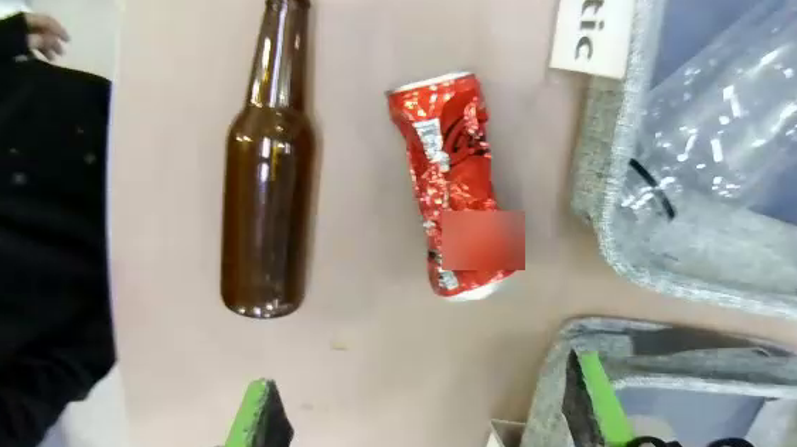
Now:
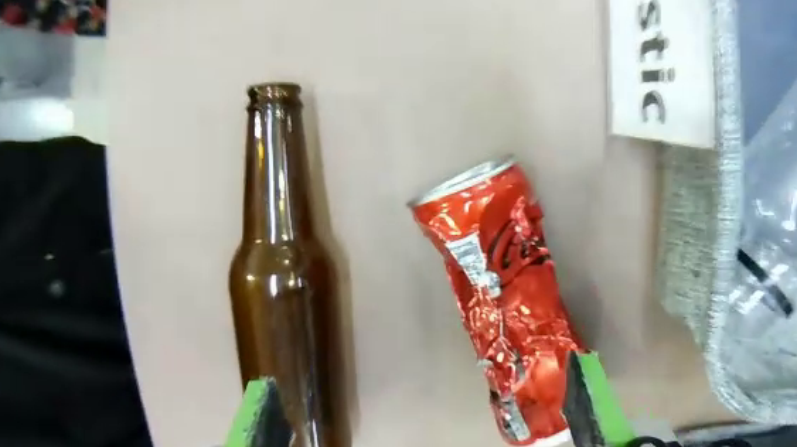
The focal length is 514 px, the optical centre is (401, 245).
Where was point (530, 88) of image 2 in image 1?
[491, 21]
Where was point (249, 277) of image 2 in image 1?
[244, 138]
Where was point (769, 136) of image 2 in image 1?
[672, 85]
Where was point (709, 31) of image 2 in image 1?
out of view
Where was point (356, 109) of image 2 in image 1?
[349, 16]
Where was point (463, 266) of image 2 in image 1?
[424, 143]
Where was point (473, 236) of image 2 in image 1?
[435, 121]
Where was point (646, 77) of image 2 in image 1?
[583, 25]
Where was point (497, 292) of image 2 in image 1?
[446, 168]
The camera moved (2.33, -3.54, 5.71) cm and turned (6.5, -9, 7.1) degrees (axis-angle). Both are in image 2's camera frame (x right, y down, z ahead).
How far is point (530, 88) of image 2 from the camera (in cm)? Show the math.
Same point in image 1: (491, 21)
Lens distortion: too large to triangulate
Depth by eye ≈ 22.4 cm
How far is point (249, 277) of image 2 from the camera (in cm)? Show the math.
Same point in image 1: (244, 138)
Lens distortion: small
Corrected for the turn = (244, 138) rotated by (-6.5, 9, -7.1) degrees = (323, 215)
Shift in x = 323 − 249 = 74 px
Pixels from centre = 323 − 401 = -78 px
Depth = (focal length × move right − pixels from centre × move ahead) / shift = (514 × 2.33 − (-78) × 5.71) / 74 = (1197.62 − (-445.38)) / 74 = 1643 / 74 = 22.2 cm
